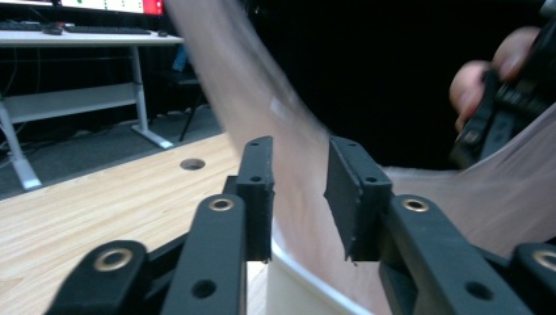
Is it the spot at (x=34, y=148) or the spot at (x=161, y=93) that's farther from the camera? spot at (x=161, y=93)
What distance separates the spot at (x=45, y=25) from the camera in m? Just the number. 1.51
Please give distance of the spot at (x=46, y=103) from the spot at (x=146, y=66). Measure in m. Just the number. 0.74
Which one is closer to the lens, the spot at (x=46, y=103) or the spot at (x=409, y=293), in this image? spot at (x=409, y=293)
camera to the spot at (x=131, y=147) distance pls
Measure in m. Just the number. 1.97
